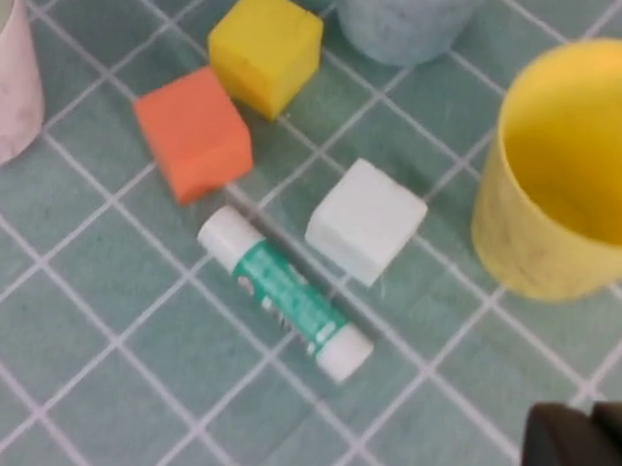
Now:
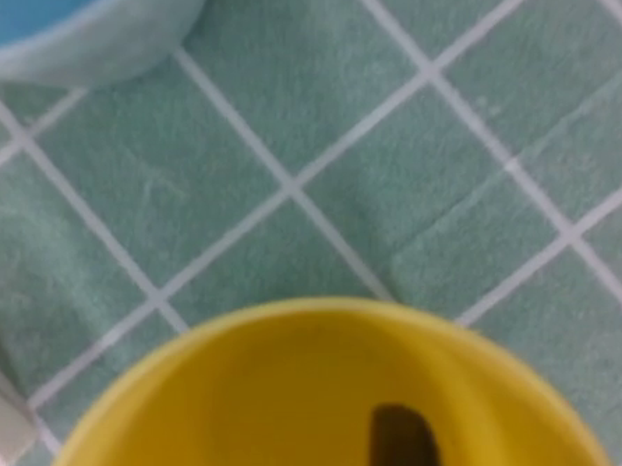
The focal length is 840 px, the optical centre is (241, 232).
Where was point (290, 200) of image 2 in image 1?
hidden
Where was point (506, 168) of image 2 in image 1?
hidden
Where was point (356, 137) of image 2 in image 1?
hidden
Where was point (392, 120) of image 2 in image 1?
hidden
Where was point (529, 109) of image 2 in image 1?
hidden
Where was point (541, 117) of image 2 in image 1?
hidden
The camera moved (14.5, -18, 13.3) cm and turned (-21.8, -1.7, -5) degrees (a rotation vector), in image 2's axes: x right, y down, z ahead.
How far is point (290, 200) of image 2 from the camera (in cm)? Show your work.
Same point in image 1: hidden, so can't triangulate
Depth by eye ≈ 21.2 cm
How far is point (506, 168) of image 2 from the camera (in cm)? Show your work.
Same point in image 1: hidden, so can't triangulate
Depth by eye ≈ 21.1 cm
